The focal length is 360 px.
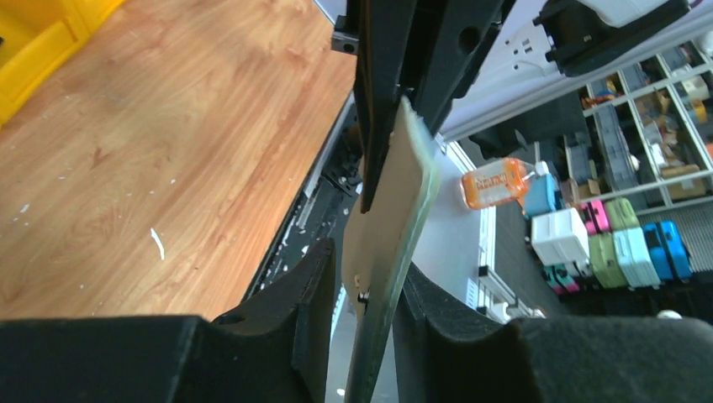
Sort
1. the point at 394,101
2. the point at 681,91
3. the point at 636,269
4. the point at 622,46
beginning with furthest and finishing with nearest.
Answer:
the point at 681,91
the point at 636,269
the point at 622,46
the point at 394,101

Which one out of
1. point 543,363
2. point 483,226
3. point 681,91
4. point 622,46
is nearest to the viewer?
point 543,363

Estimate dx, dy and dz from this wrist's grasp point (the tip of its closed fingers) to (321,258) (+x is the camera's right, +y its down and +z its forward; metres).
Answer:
(-0.013, 0.000, -0.025)

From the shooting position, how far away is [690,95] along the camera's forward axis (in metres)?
4.19

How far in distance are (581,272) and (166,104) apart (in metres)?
4.45

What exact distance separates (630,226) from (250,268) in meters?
4.53

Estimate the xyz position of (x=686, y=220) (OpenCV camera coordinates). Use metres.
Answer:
(3.358, 0.156, 3.723)

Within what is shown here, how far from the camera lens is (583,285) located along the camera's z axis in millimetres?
4033

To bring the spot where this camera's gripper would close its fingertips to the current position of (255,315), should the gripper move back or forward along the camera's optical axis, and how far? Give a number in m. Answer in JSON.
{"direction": "back", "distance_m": 0.073}

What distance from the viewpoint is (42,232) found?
0.30 metres

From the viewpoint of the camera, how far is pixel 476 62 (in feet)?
0.57

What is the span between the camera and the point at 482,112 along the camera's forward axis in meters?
0.87

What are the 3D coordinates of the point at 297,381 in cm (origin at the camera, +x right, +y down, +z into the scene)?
(-1.2, 3.4, 6.9)

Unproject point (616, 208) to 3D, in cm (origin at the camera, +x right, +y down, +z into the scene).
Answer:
(282.7, 3.6, 400.4)

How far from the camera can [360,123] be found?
0.620 ft

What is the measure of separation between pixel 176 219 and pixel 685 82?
574.2 centimetres

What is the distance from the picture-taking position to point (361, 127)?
0.19 meters

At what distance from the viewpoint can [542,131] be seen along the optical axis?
7.908ft

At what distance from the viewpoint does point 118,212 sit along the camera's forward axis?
34.9 centimetres

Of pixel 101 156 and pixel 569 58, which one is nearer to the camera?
pixel 101 156

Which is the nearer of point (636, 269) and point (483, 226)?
point (483, 226)

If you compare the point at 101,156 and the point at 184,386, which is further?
the point at 101,156

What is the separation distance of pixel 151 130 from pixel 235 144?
0.10 metres

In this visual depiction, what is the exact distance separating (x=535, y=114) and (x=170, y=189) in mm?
2593

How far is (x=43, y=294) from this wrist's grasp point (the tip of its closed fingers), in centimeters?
30.3

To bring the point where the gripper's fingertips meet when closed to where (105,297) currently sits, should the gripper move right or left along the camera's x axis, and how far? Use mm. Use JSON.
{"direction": "left", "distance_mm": 231}

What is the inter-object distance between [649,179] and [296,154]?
483.8cm
